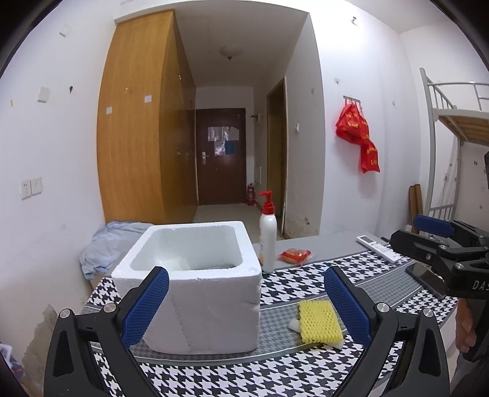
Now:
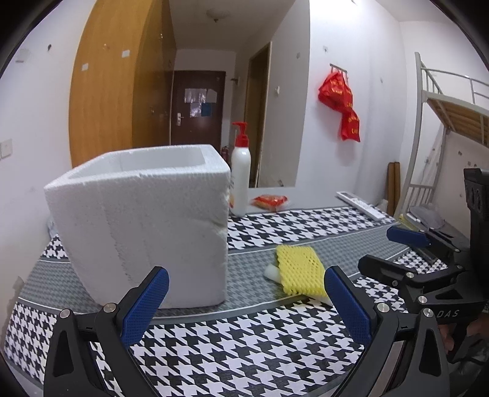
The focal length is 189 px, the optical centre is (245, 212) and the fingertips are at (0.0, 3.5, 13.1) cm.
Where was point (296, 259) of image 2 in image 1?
[314, 314]
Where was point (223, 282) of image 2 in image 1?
[256, 336]
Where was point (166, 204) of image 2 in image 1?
[217, 295]
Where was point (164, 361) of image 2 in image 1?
[209, 392]
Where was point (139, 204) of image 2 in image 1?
[197, 295]
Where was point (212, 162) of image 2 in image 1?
[248, 260]
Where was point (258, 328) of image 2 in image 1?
[281, 368]
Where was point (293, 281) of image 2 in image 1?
[310, 333]
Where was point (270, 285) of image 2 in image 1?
[292, 334]
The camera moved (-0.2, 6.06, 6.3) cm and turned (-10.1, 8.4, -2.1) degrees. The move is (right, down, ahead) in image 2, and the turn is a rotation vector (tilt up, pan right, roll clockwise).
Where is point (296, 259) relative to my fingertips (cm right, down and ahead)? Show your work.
In image 1: (314, 314)
Lens distortion: too large to triangulate
Depth by eye ≈ 26.3 cm
Right of the camera ≈ 7.4 cm
Down from the camera ≈ 6.9 cm
Offset = (right, down, depth) - fingertips = (7.4, 6.9, 26.3) - (0.0, 3.5, 13.1) = (7.4, 3.4, 13.2) cm
Between the fingers? no
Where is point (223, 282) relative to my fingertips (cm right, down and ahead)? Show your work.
In image 1: (256, 336)
Lens distortion: too large to triangulate
Depth by eye ≈ 18.9 cm
Right of the camera ≈ -2.4 cm
Down from the camera ≈ 7.5 cm
Offset = (right, down, depth) - fingertips = (-2.4, 7.5, 18.9) - (0.0, 3.5, 13.1) = (-2.4, 4.0, 5.8) cm
Between the fingers? no
